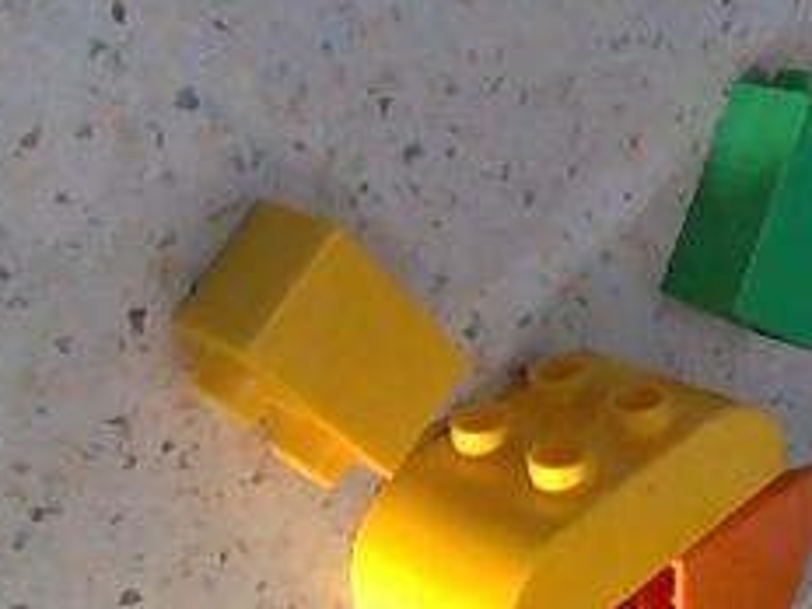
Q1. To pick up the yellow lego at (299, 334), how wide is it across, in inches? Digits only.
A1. 1.3

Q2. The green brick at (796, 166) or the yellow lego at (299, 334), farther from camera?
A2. green brick

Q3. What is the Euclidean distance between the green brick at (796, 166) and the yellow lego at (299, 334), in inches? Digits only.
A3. 3.9

